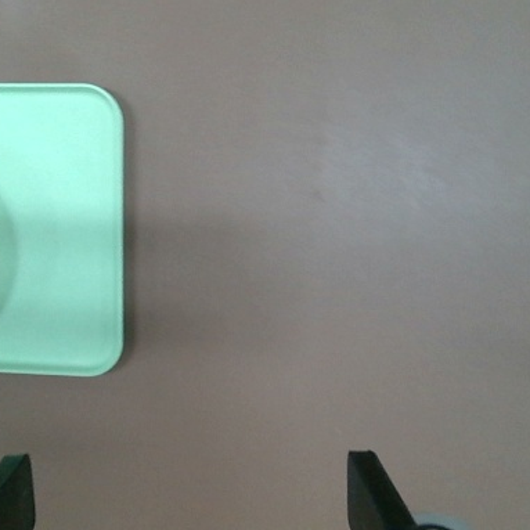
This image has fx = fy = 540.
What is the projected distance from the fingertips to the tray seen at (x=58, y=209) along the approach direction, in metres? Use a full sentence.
The along-axis distance from the fingertips to the tray seen at (x=58, y=209) works out to 0.338 metres.
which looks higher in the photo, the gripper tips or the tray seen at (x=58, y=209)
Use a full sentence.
In the photo, the tray seen at (x=58, y=209) appears higher than the gripper tips.
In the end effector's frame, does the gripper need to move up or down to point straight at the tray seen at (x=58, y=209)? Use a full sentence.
In the tool frame, the vertical direction toward the tray seen at (x=58, y=209) is up.
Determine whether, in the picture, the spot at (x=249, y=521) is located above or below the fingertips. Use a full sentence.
In the picture, the spot at (x=249, y=521) is below the fingertips.
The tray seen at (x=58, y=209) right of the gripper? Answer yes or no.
no
